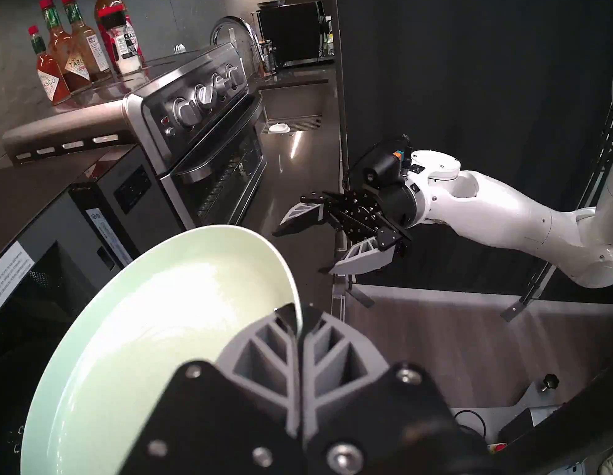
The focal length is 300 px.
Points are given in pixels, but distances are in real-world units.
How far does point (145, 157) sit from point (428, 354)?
1319 mm

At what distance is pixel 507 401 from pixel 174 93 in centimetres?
146.9

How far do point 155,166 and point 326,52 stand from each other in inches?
71.70

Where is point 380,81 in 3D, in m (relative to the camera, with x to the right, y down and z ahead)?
(0.214, -0.443, 0.822)

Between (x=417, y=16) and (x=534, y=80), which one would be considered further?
(x=534, y=80)

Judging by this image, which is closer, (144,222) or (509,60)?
(144,222)

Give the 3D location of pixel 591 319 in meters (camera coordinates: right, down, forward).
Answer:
(1.404, 0.407, 1.251)

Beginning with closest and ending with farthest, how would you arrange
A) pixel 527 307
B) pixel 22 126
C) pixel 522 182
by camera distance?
1. pixel 22 126
2. pixel 522 182
3. pixel 527 307

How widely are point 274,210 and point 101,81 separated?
43.8 centimetres

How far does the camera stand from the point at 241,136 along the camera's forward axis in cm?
52.6

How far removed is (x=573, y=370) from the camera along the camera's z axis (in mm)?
1099

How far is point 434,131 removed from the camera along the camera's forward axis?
0.903 metres

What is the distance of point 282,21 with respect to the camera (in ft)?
5.450

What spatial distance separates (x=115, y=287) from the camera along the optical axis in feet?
0.620

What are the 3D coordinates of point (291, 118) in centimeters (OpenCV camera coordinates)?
(-5.9, -48.6, 119.9)

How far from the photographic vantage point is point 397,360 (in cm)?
126.1

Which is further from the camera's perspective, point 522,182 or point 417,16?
point 522,182

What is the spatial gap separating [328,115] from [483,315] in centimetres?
116.3

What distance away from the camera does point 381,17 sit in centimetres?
70.5

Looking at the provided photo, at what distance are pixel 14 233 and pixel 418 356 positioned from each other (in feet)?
4.537

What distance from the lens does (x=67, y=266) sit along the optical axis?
278 mm

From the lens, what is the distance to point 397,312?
1.441 meters

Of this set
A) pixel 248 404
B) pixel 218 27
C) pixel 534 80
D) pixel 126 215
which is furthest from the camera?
pixel 218 27
